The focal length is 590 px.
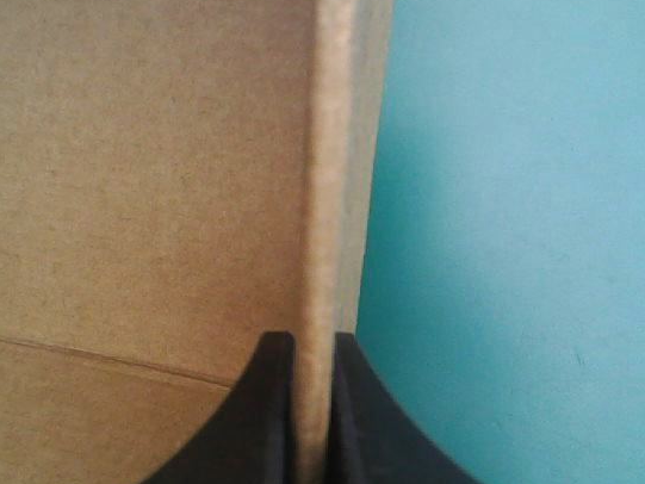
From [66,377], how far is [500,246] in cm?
19.4

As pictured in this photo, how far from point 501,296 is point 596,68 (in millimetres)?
115

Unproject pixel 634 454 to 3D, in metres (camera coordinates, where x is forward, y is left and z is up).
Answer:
(0.263, -0.134, -0.091)

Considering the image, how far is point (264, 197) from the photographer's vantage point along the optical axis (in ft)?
0.555

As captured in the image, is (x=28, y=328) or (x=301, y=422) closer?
(x=301, y=422)

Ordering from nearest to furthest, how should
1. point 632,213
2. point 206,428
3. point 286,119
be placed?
point 206,428 < point 286,119 < point 632,213

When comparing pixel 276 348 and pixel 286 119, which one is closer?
pixel 276 348

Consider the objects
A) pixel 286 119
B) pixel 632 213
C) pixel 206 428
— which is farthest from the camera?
pixel 632 213

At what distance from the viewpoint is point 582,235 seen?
10.79 inches

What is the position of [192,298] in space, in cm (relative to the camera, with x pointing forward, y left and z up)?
(17.9, 4.0, -1.7)

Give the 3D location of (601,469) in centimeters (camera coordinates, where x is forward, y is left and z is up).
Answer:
(26.6, -12.1, -9.8)

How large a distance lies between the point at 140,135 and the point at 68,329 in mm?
68

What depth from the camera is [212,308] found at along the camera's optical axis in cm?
17.9

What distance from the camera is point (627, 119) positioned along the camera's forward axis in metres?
0.274

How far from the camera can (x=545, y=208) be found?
278mm

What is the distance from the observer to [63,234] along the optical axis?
179 millimetres

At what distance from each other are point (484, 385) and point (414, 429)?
0.674 ft

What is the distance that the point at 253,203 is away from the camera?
170 mm

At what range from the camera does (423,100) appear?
0.293 m

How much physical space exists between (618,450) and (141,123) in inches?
9.41

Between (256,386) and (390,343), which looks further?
(390,343)

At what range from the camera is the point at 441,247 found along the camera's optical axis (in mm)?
286
